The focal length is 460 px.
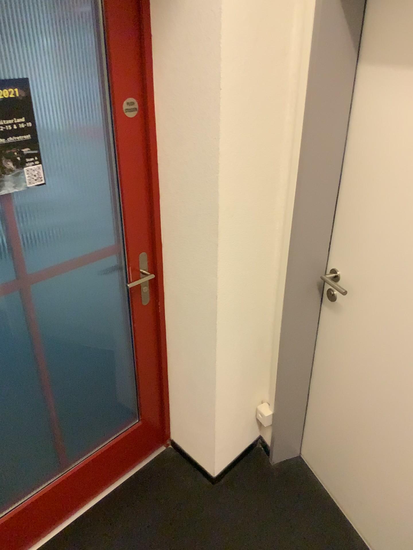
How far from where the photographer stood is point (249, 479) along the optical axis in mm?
2072

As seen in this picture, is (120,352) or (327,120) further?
(120,352)

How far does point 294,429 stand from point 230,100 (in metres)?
1.49

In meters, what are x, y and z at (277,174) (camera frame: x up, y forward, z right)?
(0.34, 1.62, 0.26)

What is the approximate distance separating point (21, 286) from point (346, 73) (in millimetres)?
1214

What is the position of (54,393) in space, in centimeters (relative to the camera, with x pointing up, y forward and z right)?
(-46, 168, -56)

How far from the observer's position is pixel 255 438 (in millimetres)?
2170

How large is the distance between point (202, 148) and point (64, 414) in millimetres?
1127

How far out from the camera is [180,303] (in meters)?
1.78

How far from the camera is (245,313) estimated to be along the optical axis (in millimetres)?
1771

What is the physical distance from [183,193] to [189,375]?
0.79m

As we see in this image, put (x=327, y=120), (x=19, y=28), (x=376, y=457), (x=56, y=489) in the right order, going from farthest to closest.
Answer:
(x=56, y=489) → (x=376, y=457) → (x=19, y=28) → (x=327, y=120)

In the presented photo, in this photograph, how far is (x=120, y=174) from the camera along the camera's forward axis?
157 cm

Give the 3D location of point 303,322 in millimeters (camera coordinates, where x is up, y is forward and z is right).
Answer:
(-214, 1828, 392)

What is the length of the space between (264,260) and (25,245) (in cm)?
99

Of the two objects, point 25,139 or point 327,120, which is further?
point 327,120

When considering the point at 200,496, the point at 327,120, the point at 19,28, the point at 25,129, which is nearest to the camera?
the point at 25,129

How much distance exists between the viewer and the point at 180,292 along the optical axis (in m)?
1.75

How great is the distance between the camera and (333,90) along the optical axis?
140cm

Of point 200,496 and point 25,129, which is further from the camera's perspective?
point 200,496

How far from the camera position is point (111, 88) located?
1.43 metres

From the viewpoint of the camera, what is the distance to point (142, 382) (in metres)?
2.01

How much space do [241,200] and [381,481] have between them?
3.71ft
